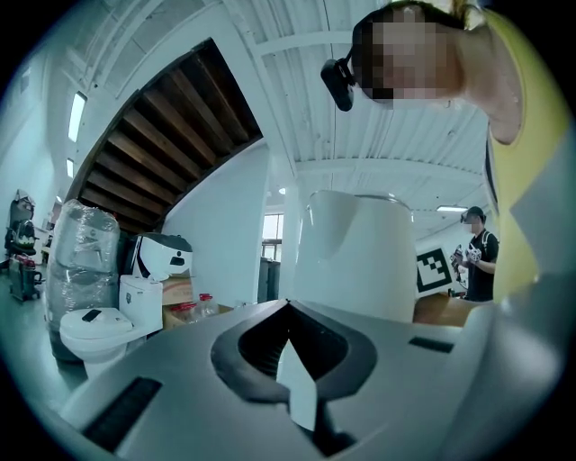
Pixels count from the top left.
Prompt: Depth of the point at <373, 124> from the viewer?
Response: about 1342 mm

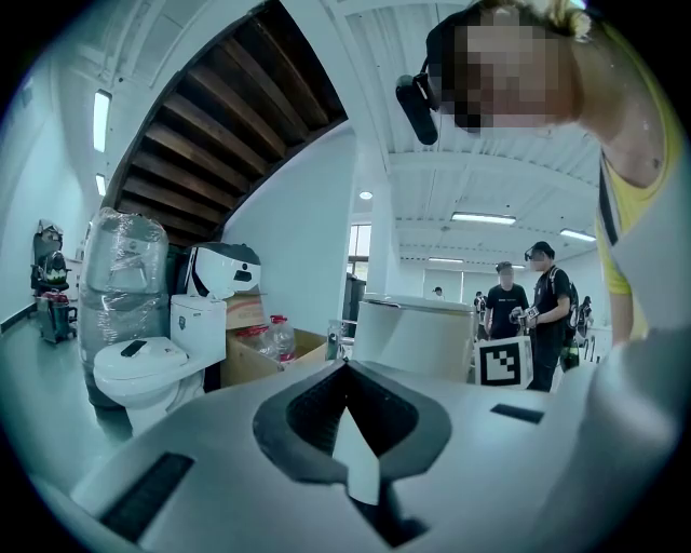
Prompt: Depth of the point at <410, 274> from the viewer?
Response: about 5297 mm

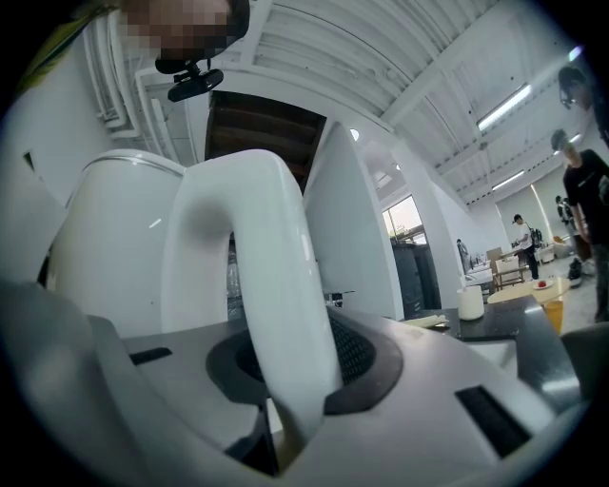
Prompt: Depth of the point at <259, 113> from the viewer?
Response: about 1213 mm

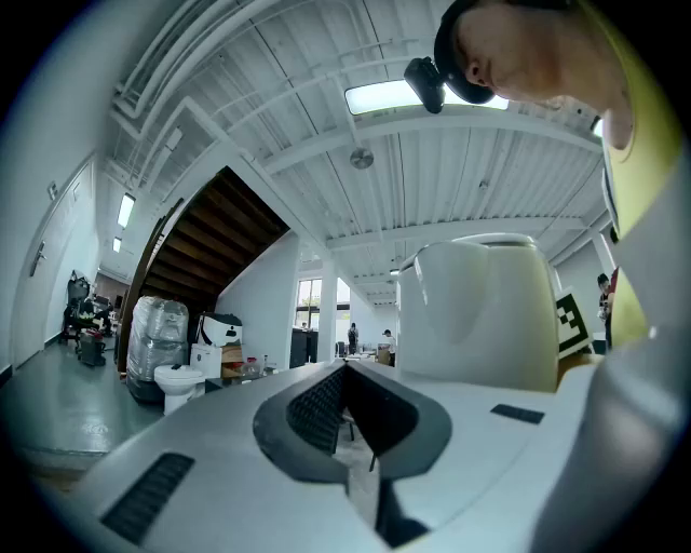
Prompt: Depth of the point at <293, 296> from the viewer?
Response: about 2198 mm

